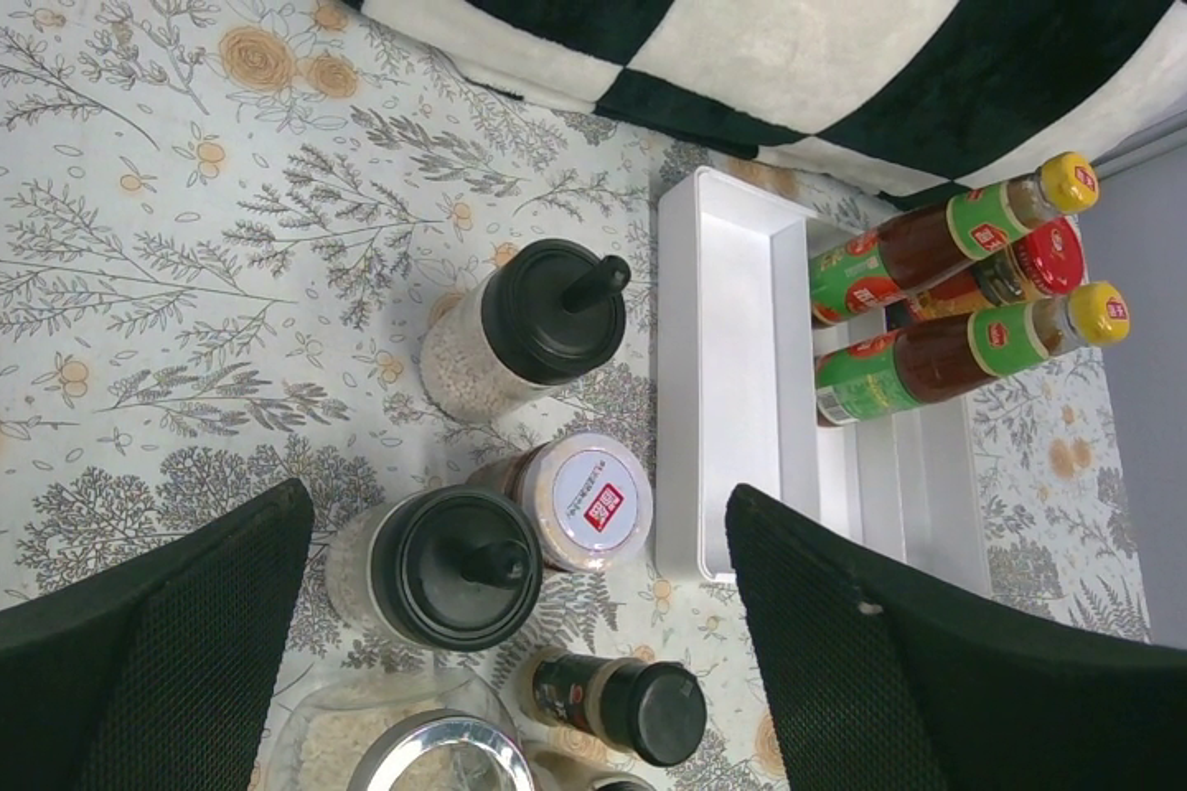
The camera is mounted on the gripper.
[request] Which is nearer to the camera, would you say: the checkered cushion at (919, 98) or the cap at (1097, 308)?
[reply] The cap.
[request] Could you tell me whether the slim sauce bottle at (927, 243) would fit into a gap 3 centimeters wide? Return a boolean.
[reply] False
[request] Camera-to-slim sauce bottle at (927, 243) range?
[reply] 43.7 centimeters.
